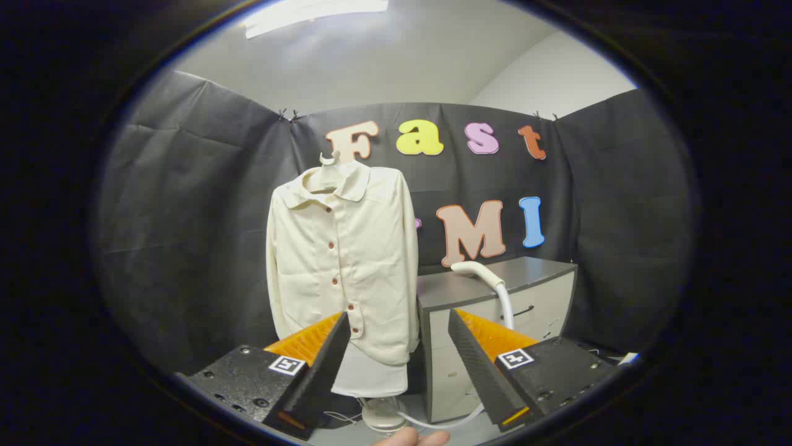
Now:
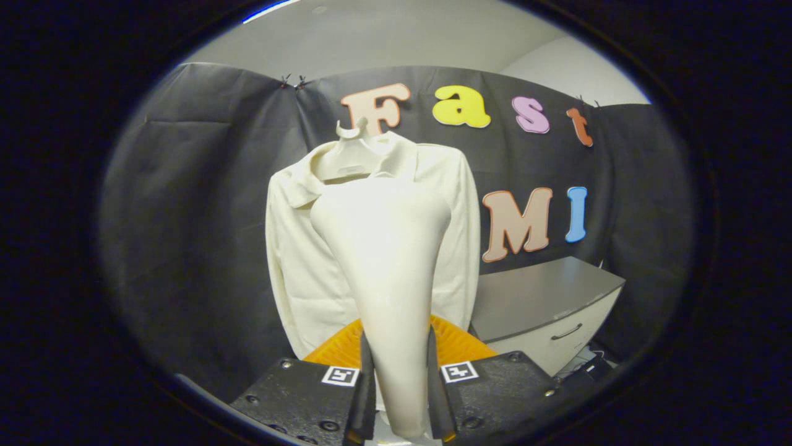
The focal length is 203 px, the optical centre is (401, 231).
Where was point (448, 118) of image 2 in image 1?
[409, 148]
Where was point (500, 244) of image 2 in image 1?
[457, 251]
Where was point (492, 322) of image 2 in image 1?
[435, 297]
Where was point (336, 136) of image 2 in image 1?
[320, 163]
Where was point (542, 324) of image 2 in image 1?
[480, 299]
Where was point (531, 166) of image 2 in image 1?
[482, 182]
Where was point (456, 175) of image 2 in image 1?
[393, 185]
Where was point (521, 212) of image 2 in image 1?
[473, 222]
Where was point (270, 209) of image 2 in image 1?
[272, 211]
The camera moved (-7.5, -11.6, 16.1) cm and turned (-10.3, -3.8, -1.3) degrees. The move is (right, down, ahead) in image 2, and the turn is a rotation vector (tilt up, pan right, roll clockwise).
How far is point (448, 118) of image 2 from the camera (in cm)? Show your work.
Match in image 1: (409, 148)
Lens distortion: too large to triangulate
Depth ≈ 64.6 cm
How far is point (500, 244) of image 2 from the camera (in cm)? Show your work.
Match in image 1: (457, 251)
Lens distortion: too large to triangulate
Depth ≈ 74.5 cm
